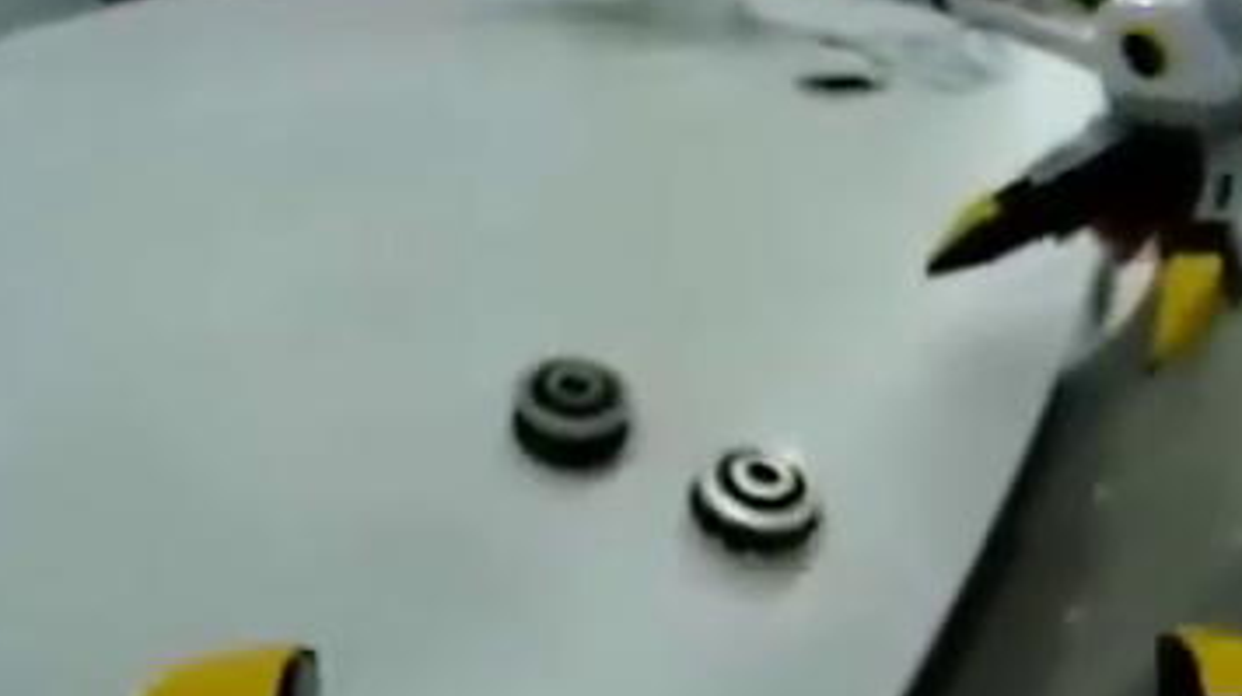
Am I right that the small metal wheel at 572,410 is wider than 2.1 cm?
Answer: yes
